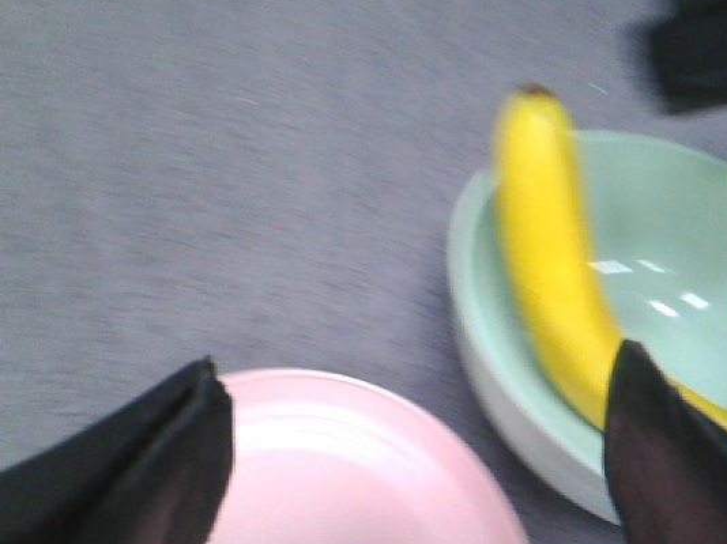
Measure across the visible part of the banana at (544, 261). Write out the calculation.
True size: about 3.9 cm
Endpoints: (506, 271), (591, 251)
Size in pixels = sqrt((591 - 506)^2 + (271 - 251)^2) = 87 px
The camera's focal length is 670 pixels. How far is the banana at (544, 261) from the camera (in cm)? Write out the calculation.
Depth = focal length * true size / size in pixels = 670 * 3.9 / 87 = 30.0 cm
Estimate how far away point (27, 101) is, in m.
0.42
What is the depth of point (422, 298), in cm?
37.4
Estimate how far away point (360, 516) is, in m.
0.29
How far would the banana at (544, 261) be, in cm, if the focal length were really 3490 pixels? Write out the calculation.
Depth = focal length * true size / size in pixels = 3490 * 3.9 / 87 = 156.4 cm
